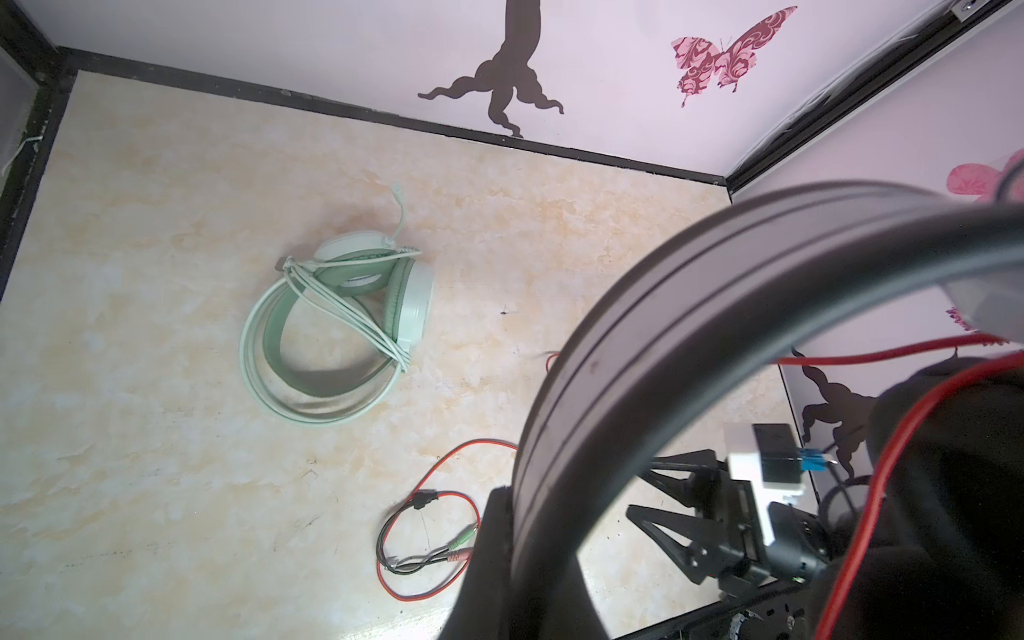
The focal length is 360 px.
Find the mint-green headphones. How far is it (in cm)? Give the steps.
Location: (357, 265)
Edges: (305, 261), (390, 388)
Apparent span = √((390 − 305)² + (388 − 261)²) = 153 px
True span ≈ 17.1 cm
Distance = focal length × true span / apparent span = 360 × 17.1 / 153 = 40.2 cm
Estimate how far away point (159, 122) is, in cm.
45.6
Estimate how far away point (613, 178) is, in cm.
70.5
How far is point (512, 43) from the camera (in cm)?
52.8
